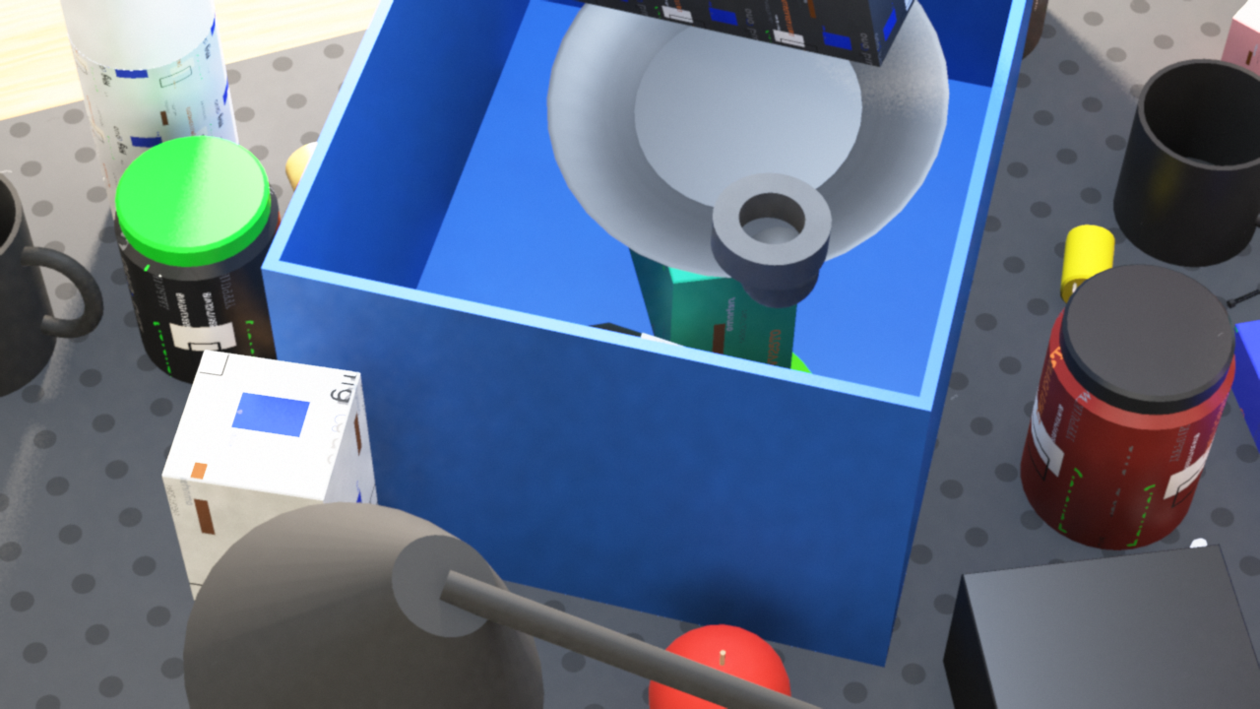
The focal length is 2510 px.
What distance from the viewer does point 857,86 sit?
4.258 feet

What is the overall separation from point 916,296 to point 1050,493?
16.0 cm

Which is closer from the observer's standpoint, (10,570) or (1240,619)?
(1240,619)

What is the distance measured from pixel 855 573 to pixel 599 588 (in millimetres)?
141

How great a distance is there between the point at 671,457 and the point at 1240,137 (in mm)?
448

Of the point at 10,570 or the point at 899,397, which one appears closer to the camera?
the point at 899,397

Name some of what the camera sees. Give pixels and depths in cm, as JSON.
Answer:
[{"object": "jar", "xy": [1127, 406], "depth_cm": 118.2}, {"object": "plate", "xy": [733, 118], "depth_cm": 129.8}]

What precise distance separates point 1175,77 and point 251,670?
683 millimetres

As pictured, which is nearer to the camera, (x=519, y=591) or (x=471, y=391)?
(x=471, y=391)

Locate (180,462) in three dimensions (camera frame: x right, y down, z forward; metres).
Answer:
(-0.192, 0.046, 1.069)

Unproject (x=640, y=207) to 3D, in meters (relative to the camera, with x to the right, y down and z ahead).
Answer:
(0.005, -0.075, 1.274)

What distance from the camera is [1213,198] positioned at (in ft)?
4.409

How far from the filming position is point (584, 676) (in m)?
1.235

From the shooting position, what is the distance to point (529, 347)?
1.101 m

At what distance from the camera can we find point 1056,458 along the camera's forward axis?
124.1 centimetres

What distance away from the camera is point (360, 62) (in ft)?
3.870

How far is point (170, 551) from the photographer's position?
1276 millimetres

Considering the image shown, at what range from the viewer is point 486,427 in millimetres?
1161
